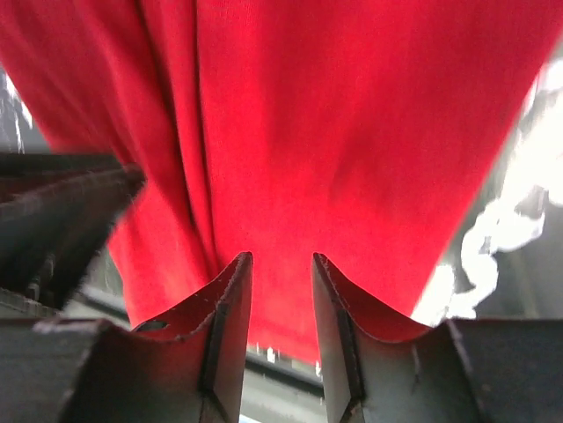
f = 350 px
is the gripper right of the red cloth at 335,128
Answer yes or no. Answer: No.
The red cloth at 335,128 — how far ahead of the fingertips along the approach axis, in cm? Answer: 3.7 centimetres.
